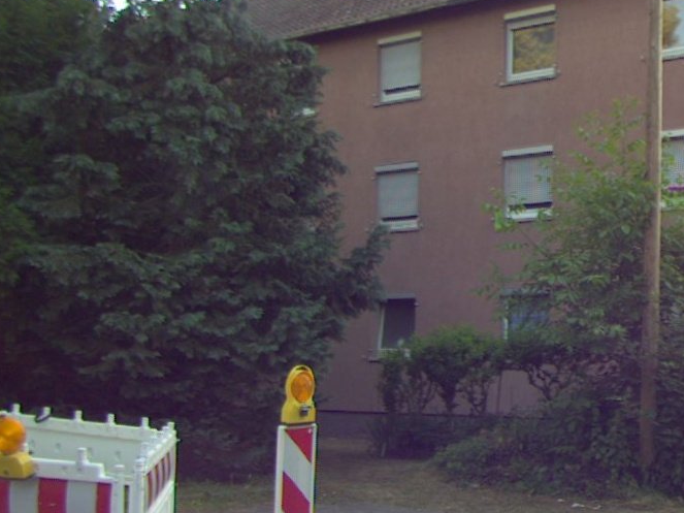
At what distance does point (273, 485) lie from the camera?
6.73 m

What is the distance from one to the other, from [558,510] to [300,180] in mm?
7056

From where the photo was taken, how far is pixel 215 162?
42.9 feet

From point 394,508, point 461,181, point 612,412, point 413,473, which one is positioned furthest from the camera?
point 461,181

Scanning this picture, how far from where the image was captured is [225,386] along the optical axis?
519 inches

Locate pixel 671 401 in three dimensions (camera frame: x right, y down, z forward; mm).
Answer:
(4021, 1675, 11949)

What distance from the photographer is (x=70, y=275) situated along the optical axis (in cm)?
1208

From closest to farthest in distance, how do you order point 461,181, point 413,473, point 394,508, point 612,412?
point 394,508, point 612,412, point 413,473, point 461,181

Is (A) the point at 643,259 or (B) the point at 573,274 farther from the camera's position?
(B) the point at 573,274

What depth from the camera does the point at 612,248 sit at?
1312cm

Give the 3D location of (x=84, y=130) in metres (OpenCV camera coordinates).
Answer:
(-3.23, -1.51, 14.39)

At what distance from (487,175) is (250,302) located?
848 centimetres

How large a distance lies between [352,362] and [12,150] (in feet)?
36.1

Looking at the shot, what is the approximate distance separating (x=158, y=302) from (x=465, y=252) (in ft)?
32.3

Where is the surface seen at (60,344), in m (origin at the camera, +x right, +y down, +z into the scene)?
(-3.22, 1.03, 12.77)

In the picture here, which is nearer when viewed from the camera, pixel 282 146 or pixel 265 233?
pixel 282 146

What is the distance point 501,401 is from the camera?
67.3ft

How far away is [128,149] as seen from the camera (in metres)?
13.5

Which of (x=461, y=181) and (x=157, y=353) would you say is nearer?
(x=157, y=353)

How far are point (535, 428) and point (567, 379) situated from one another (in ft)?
7.87

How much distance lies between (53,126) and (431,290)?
9764mm

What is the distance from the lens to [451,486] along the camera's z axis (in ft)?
43.8

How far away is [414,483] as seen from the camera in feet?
45.4
